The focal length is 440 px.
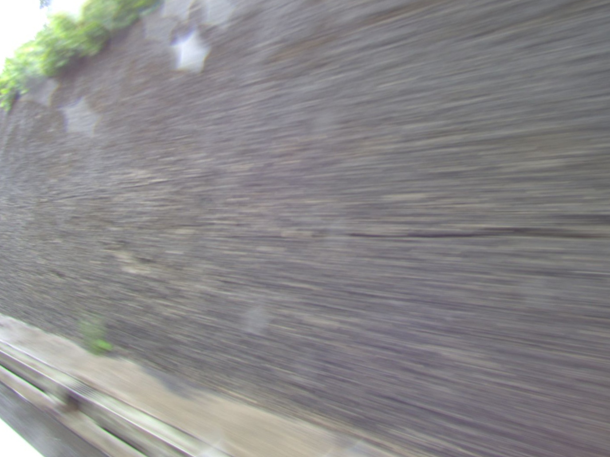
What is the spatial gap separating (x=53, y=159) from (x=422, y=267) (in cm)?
768

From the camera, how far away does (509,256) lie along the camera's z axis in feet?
8.30

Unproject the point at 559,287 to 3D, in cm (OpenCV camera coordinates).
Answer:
(132, 29, 233)

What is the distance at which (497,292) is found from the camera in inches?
98.6

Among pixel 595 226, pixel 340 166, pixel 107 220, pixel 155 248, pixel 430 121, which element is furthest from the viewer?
pixel 107 220

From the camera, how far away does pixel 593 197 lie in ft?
7.77

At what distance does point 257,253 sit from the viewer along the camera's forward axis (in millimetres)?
3836

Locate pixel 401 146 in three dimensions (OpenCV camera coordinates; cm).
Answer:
(68, -56, 314)

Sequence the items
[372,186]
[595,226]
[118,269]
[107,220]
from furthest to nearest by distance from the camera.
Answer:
[107,220], [118,269], [372,186], [595,226]

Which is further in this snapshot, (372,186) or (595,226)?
(372,186)

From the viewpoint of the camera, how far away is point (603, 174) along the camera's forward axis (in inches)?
92.2

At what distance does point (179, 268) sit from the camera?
4.58m

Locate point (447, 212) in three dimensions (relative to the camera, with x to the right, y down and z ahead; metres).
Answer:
(0.90, -0.10, 2.83)

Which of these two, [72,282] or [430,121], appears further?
[72,282]

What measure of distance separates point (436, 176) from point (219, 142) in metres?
2.47

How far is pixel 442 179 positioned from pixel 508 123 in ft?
1.61

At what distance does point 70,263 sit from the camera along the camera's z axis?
246 inches

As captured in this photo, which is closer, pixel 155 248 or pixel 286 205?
pixel 286 205

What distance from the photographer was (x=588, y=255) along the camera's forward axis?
2.29 m

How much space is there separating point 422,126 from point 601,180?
1150 millimetres

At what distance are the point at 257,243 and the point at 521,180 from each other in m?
2.09

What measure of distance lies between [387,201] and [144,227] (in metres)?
3.24

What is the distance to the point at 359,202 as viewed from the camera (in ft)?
10.8
